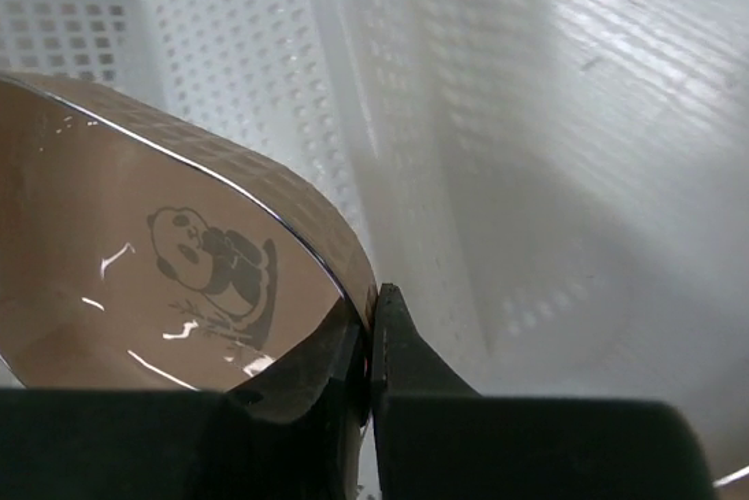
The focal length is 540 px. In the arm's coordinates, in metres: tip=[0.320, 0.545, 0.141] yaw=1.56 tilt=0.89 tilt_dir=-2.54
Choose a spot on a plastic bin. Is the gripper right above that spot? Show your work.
Plastic bin: at (551, 104)
Where the gripper would land: (527, 234)
Gap right in the image ≈ 0.008 m
Gap up in the image ≈ 0.055 m
Image right, in the arm's axes = (cos(yaw), sin(yaw)) = (cos(1.56), sin(1.56)) = (0.011, 1.000)
Image up, in the arm's axes = (-sin(yaw), cos(yaw)) = (-1.000, 0.011)
Move = gap right × image right + gap up × image up = 0.008 × (0.011, 1.000) + 0.055 × (-1.000, 0.011) = (-0.055, 0.009) m
Target = tip + move = (0.320, 0.545) + (-0.055, 0.009) = (0.265, 0.554) m
Distance to move = √((-0.055)² + 0.009²) = 0.056 m
Lined up (within 0.02 m)? 0.056 ≥ 0.02, so no
